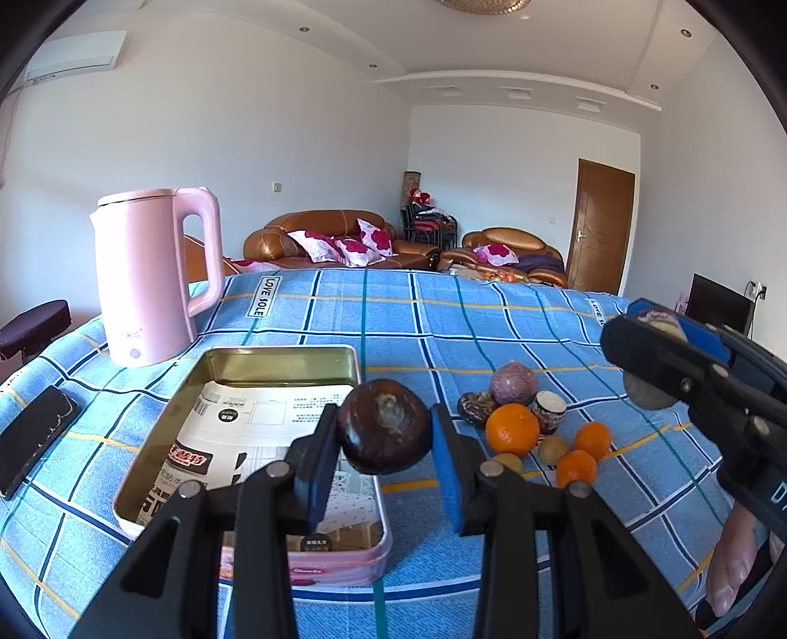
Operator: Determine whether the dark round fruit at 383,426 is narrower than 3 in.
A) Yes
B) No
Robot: A) Yes
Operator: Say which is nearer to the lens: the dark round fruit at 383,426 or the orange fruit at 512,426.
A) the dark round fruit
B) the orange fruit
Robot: A) the dark round fruit
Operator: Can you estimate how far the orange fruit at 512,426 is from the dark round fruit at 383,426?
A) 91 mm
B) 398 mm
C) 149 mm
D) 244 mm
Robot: C) 149 mm
